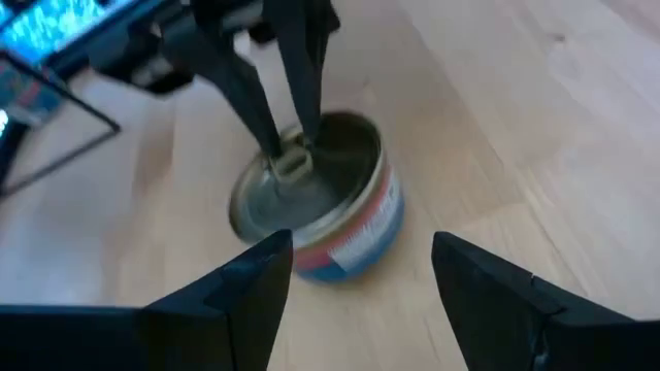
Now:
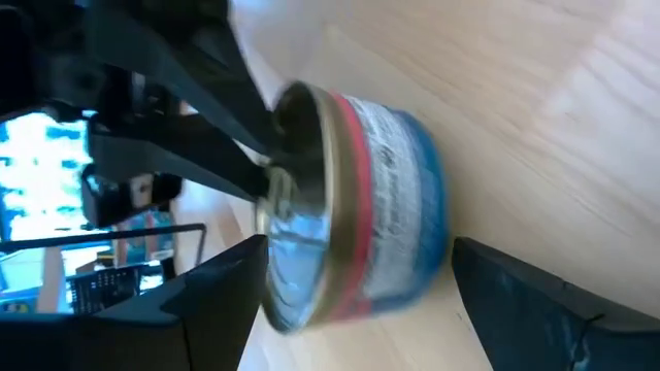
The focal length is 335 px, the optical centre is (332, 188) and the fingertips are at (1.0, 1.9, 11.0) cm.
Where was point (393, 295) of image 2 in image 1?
[342, 266]
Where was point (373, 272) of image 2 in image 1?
[347, 244]
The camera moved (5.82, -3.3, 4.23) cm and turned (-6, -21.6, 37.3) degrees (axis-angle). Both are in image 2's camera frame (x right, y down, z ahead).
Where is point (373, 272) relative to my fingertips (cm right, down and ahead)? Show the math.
In image 1: (347, 244)
Lens distortion: small
With the camera's turn undone = (347, 244) rotated by (6, 21.6, -37.3) degrees = (496, 149)
Disparity in x = 496 − 373 = 123 px
Pixels from centre = 496 − 332 = 164 px
Depth = (focal length × move right − pixels from centre × move ahead) ÷ disparity = (335 × 5.82 − 164 × 4.23) ÷ 123 = (1949.7 − 693.72) ÷ 123 = 1255.98 ÷ 123 = 10.2 cm
Right of the camera = (x − centre x) × depth ÷ focal length = (373 − 332) × 10.2 ÷ 335 = 1.2 cm
Down from the camera = (y − centre y) × depth ÷ focal length = (272 − 188) × 10.2 ÷ 335 = 2.6 cm
From the fingertips = (right, down, depth) − fingertips = (1.2, 2.6, 10.2) − (1.0, 1.9, 11.0) = (0.2, 0.7, -0.8) cm
Is that point where the fingertips would close? yes
